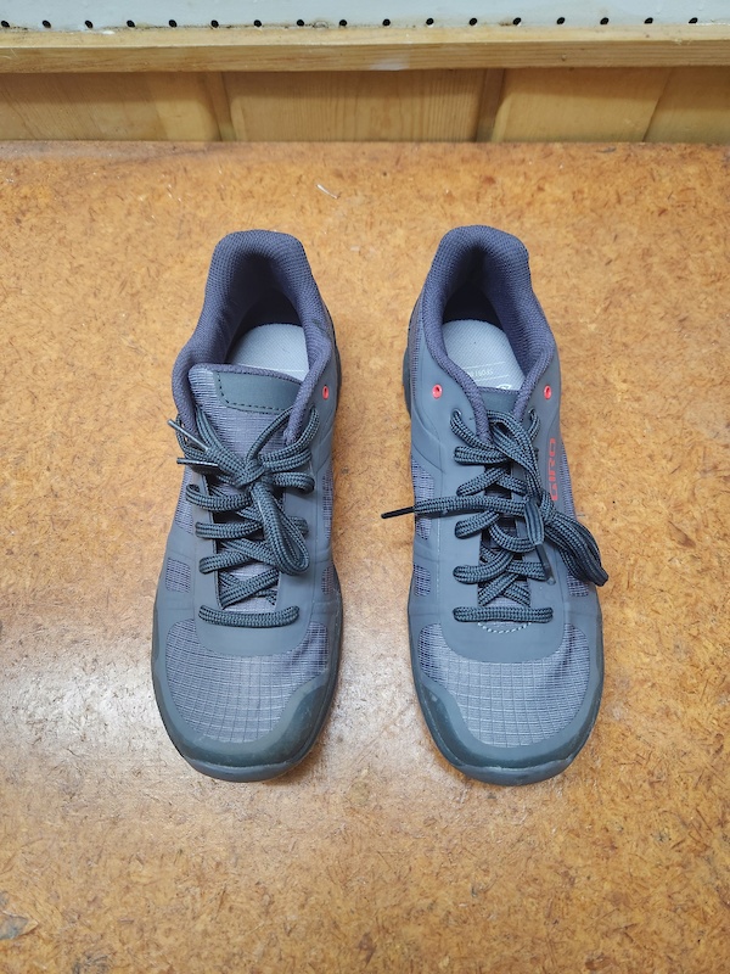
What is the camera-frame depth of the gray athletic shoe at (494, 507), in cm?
34.5
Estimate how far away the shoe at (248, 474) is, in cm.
34.5
